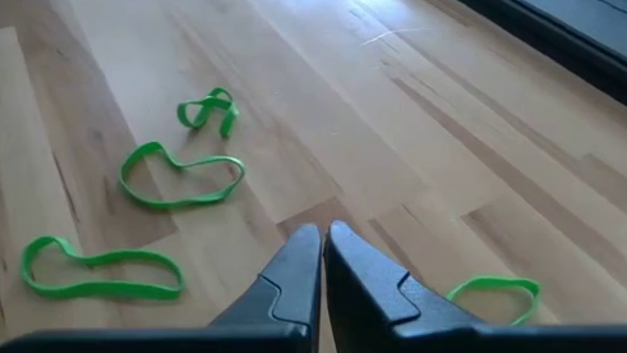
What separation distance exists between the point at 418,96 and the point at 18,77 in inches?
10.65

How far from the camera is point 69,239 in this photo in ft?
0.626

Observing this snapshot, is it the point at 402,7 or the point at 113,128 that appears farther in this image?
the point at 402,7

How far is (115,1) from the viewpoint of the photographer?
333 millimetres

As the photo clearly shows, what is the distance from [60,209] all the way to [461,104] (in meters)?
0.256

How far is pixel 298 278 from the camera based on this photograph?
0.240ft

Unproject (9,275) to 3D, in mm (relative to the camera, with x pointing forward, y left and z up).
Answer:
(177, 136, -44)

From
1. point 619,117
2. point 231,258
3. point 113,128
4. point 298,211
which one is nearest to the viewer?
point 231,258

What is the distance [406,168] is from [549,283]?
91mm

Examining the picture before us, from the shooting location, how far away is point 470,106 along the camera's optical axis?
0.957 ft

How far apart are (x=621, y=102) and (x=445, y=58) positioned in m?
0.128

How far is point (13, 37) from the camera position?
28.7 cm

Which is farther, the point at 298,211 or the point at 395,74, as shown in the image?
the point at 395,74

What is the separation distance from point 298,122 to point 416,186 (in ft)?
0.270

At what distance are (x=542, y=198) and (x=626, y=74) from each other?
139mm

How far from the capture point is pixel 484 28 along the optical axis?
36.4cm

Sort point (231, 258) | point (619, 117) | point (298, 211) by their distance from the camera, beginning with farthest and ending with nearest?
point (619, 117) → point (298, 211) → point (231, 258)

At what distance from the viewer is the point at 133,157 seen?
225 mm

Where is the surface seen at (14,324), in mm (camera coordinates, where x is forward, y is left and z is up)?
(164, 124, -61)

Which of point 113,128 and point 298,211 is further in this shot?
point 113,128

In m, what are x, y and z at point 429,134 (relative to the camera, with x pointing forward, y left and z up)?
(0.269, -0.073, 0.026)

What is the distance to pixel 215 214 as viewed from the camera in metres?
0.211

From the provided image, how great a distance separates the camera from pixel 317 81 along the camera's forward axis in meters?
0.292
